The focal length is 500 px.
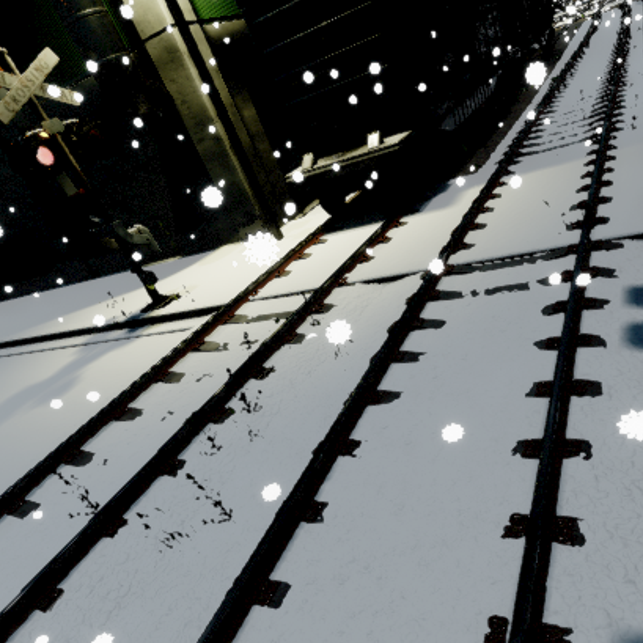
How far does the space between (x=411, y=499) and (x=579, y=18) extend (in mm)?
57971

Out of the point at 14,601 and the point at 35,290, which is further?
the point at 35,290

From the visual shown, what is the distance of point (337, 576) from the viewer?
3.57 m

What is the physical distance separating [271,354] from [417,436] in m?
3.38

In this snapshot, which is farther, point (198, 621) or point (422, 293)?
point (422, 293)

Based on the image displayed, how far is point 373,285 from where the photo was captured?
8.61 m

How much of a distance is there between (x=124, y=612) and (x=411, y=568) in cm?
262

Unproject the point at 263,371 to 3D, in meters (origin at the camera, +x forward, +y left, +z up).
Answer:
(7.13, 0.77, -0.74)

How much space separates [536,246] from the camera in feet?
23.3

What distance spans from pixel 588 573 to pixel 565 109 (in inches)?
618

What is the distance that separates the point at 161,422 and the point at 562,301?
18.0 ft

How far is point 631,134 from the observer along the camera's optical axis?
10244 millimetres

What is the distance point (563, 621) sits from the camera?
8.36 feet

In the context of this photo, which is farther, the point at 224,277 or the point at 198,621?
the point at 224,277

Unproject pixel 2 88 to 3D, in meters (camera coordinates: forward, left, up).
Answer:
(10.51, 5.52, 3.99)

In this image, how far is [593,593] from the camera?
2623 mm

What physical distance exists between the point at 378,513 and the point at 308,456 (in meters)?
1.20

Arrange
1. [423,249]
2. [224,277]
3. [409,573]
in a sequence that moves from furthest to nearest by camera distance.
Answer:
[224,277]
[423,249]
[409,573]

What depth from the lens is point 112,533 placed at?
17.1 ft

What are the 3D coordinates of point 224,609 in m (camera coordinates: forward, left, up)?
(3.48, 0.69, -2.06)

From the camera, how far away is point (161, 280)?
14.9 metres

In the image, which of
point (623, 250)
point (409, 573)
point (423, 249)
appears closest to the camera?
point (409, 573)

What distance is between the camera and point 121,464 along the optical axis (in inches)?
259
